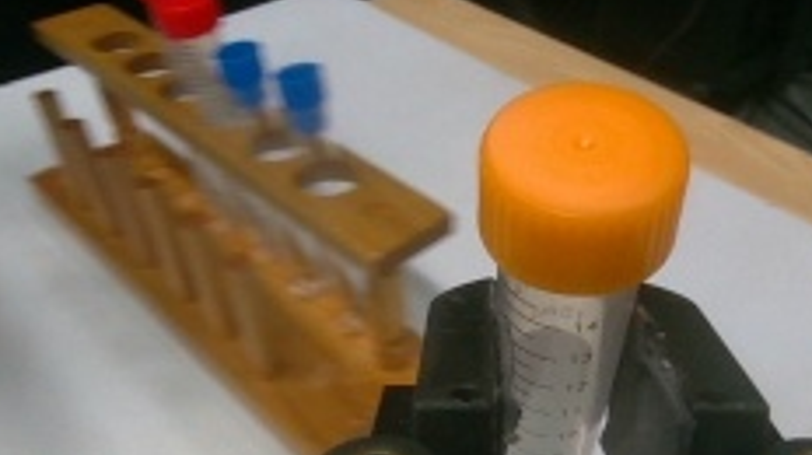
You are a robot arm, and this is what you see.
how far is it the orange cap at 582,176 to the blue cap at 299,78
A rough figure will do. 20 centimetres
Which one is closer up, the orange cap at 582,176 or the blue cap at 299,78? the orange cap
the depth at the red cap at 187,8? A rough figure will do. 25 centimetres
